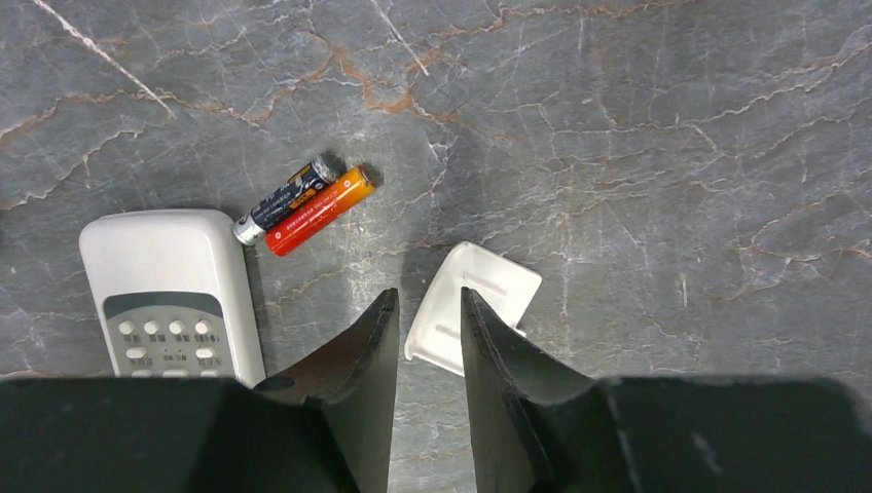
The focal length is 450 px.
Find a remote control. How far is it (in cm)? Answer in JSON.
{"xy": [161, 256], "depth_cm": 15.0}
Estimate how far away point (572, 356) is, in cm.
16.8
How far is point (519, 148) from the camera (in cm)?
14.8
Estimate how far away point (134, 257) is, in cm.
15.1
